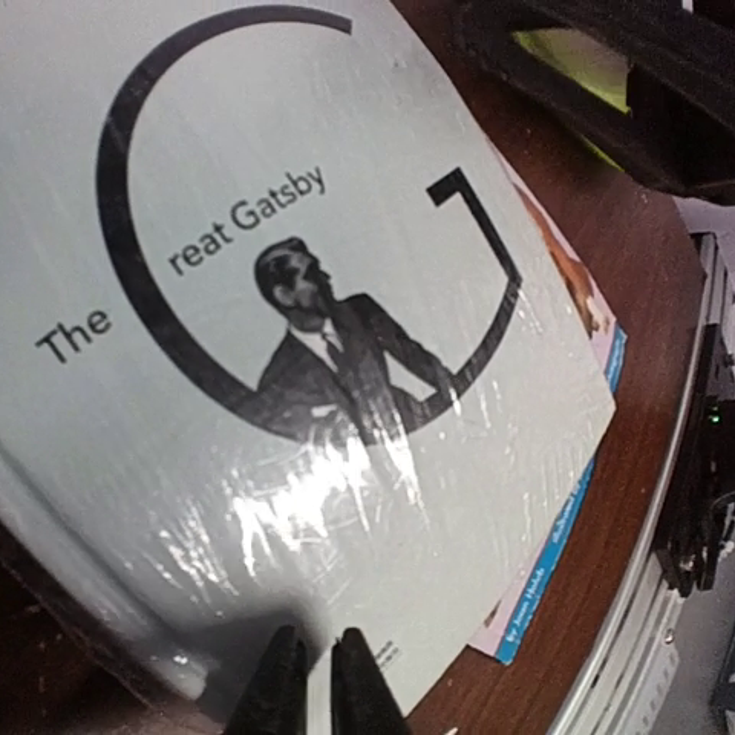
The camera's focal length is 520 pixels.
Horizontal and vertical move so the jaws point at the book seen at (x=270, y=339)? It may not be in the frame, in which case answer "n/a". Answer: Left by 0.9 centimetres, up by 5.5 centimetres.
